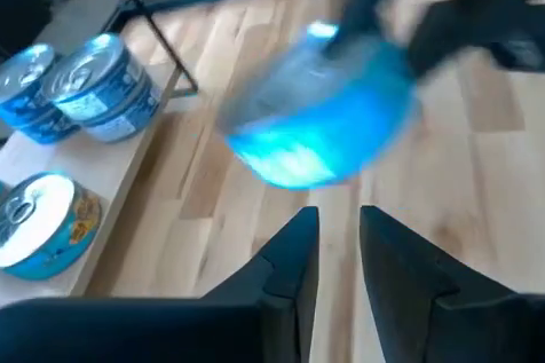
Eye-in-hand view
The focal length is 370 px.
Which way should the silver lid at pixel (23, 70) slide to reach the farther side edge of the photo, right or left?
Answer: Right
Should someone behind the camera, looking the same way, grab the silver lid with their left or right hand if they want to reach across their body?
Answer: Right
